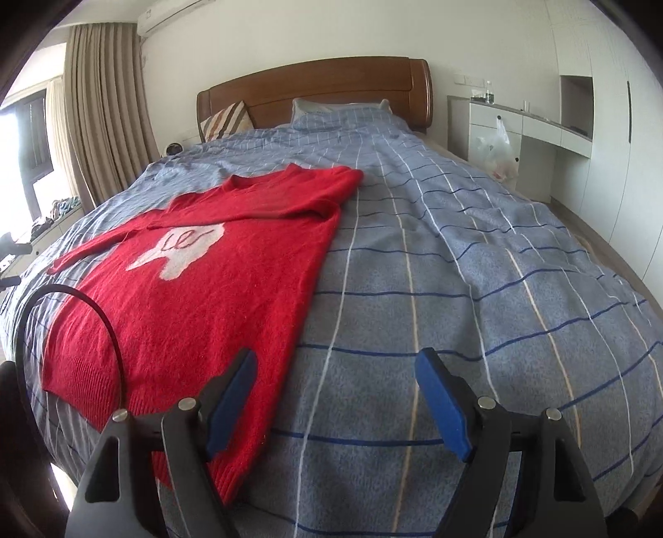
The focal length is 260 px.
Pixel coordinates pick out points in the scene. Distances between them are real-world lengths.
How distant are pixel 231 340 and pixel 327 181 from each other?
0.28m

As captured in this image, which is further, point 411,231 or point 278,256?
point 411,231

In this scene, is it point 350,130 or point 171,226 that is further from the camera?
point 350,130

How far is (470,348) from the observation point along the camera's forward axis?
13.6cm

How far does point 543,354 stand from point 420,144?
2.537 feet

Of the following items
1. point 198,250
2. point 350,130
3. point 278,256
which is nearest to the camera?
point 278,256

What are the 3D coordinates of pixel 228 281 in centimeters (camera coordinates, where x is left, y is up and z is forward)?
(8.4, 0.3, 19.0)

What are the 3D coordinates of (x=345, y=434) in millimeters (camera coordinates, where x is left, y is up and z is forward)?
(-5, -71, 106)

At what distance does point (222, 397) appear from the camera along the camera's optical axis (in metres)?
0.07

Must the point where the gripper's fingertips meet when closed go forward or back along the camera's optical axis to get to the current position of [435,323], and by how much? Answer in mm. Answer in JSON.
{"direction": "forward", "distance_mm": 23}

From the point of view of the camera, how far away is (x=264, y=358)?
136mm

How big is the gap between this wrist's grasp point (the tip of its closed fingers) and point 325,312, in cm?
4.2

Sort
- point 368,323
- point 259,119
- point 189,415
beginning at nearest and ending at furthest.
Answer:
point 189,415, point 368,323, point 259,119

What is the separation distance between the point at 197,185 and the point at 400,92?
1554 millimetres

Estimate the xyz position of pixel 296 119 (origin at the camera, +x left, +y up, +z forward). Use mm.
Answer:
(245, 1054, 1366)

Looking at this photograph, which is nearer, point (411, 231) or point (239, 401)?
point (239, 401)

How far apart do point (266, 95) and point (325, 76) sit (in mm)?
455

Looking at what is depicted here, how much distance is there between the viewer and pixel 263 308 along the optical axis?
0.17 metres

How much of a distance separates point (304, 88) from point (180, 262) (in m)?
1.81

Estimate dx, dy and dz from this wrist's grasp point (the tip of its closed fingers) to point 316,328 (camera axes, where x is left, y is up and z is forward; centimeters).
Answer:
(1.3, 1.0, 2.7)

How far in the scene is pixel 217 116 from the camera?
1.48 metres

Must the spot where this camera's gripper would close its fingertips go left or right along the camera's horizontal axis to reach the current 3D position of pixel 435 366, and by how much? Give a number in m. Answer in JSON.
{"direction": "right", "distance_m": 0.038}

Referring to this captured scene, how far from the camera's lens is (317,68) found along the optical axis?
1314mm

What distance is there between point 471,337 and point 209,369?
16.1 centimetres

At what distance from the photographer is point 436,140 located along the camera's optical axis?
5.404ft

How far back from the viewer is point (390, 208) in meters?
0.30

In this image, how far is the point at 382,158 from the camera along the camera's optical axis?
502 mm
